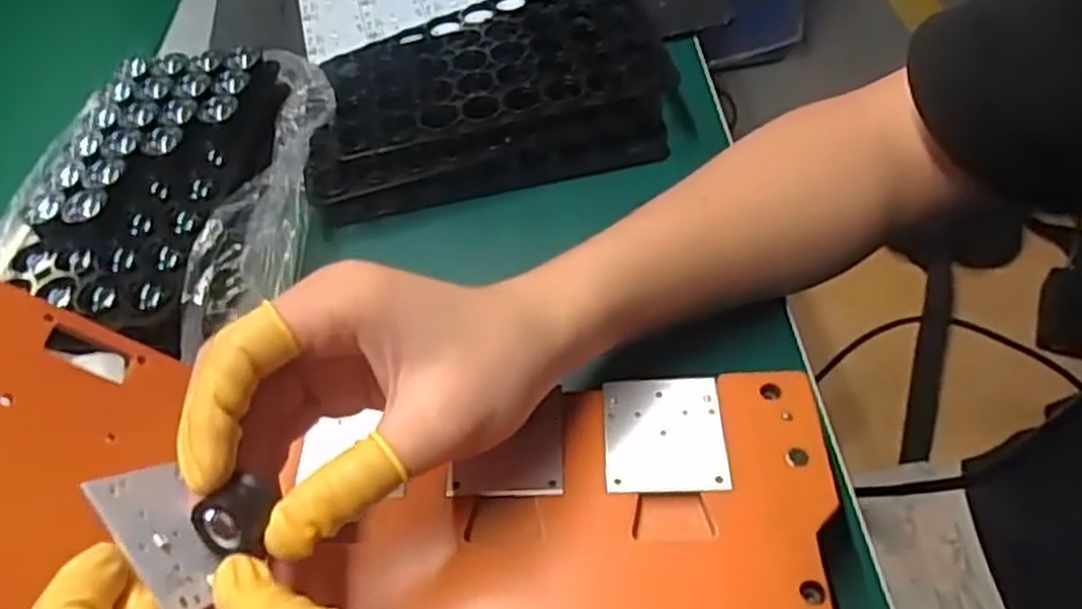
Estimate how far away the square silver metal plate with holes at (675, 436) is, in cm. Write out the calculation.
Endpoints: (604, 437), (725, 437)
Real size: about 4.6 cm
Apparent size = 725 - 604 = 121 px
Focal length: about 790 px
Distance = focal length * real size / apparent size = 790 * 4.6 / 121 = 30.0 cm
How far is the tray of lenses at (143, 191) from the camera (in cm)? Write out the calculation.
Endpoints: (249, 51), (114, 331)
Real size: about 16.3 cm
Apparent size = sqrt((249 - 114)^2 + (331 - 51)^2) = 311 px
Distance = focal length * real size / apparent size = 790 * 16.3 / 311 = 41.4 cm
